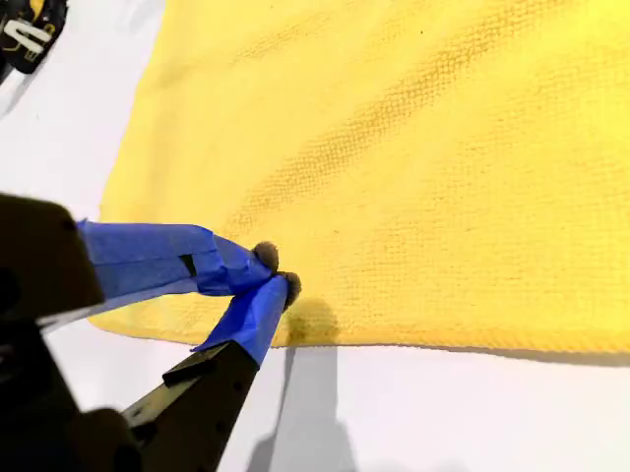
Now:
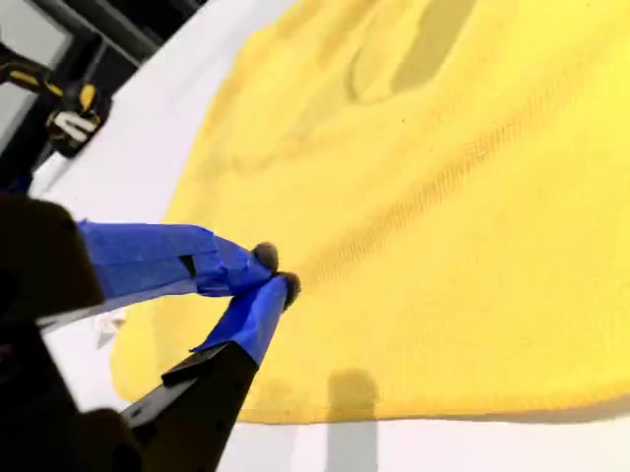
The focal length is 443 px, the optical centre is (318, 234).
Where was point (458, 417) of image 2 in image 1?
[431, 348]
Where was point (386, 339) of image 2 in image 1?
[357, 261]
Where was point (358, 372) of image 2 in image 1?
[325, 296]
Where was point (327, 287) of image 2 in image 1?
[296, 202]
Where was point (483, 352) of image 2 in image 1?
[466, 277]
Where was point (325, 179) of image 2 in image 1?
[300, 77]
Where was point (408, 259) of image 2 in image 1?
[388, 170]
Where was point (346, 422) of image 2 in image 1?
[309, 349]
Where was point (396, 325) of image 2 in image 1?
[369, 246]
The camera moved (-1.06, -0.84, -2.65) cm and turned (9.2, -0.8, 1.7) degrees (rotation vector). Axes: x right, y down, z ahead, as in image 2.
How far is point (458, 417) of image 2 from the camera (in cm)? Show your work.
Match in image 1: (431, 348)
Lens distortion: small
Without the rotation = (431, 348) rotated by (-9.2, 0.8, -1.7) degrees = (449, 425)
Shift in x = 449 - 458 = -9 px, too small to triangulate
Depth by eye ≈ 15.2 cm
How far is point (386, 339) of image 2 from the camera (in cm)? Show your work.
Match in image 1: (357, 261)
Lens distortion: small
Without the rotation = (357, 261) rotated by (-9.2, 0.8, -1.7) degrees = (366, 333)
Shift in x = 366 - 386 = -20 px
Pixels from centre = 366 - 318 = 48 px
Depth = (focal length × move right - pixels from centre × move ahead) / shift = (443 × (-1.06) - 48 × (-2.65)) / (-20) = (-469.58 - (-127.2)) / (-20) = -342.38 / (-20) = 17.1 cm
